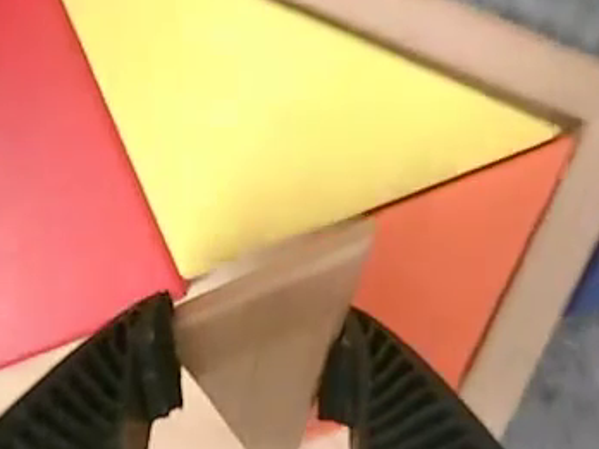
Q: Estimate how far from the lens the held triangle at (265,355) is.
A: 12.4 centimetres
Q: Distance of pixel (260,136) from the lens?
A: 13.3 centimetres
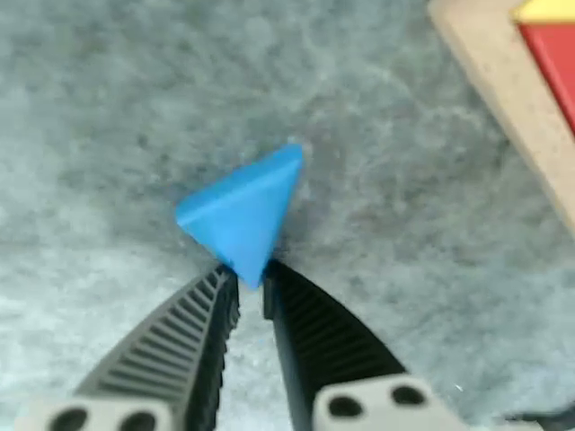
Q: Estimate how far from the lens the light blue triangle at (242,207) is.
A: 10.4 centimetres
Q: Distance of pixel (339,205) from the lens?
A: 11.9 centimetres
